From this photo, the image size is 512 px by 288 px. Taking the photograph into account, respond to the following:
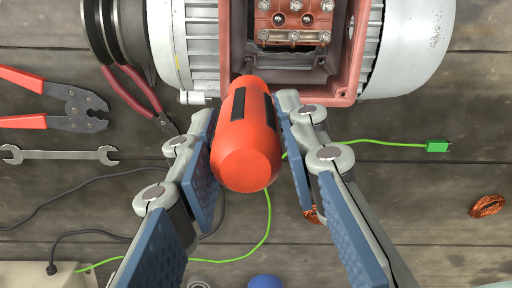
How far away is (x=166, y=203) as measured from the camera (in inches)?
4.43

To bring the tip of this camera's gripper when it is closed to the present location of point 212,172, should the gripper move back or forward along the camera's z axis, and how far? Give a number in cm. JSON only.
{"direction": "back", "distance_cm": 3.0}

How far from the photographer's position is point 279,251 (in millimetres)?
693

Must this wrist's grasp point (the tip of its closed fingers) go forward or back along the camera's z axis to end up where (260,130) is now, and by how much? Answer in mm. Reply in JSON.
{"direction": "back", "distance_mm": 36}

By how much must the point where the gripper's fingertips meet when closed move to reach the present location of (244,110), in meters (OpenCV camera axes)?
(-0.002, -0.011, -0.021)

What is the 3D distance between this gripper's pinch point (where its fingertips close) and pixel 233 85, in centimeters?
5.5

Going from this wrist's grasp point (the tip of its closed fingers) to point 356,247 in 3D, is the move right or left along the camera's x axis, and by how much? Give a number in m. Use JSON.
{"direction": "right", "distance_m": 0.026}

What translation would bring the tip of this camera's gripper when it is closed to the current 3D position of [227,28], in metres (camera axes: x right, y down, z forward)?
(-0.019, -0.086, 0.093)

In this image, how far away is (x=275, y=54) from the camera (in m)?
0.318

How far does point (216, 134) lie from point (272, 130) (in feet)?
0.078

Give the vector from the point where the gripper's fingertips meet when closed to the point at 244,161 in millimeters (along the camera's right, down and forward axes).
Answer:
(-1, 11, -41)

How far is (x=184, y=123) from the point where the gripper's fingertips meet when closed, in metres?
0.411

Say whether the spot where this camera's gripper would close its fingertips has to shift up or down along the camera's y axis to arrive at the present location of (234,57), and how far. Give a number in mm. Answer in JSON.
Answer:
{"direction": "up", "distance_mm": 76}

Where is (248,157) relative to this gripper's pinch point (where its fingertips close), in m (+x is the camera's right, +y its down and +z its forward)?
(0.001, 0.009, -0.041)

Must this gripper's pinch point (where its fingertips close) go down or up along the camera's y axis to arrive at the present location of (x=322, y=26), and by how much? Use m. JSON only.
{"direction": "up", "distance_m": 0.094}

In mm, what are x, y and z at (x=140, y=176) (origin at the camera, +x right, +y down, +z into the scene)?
(-208, 58, 609)

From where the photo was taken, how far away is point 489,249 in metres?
0.695

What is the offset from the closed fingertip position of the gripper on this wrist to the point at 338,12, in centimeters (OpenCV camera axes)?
(7.6, -11.1, 12.7)

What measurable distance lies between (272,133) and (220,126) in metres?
0.023

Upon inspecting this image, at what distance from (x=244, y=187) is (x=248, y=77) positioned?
3.82 inches
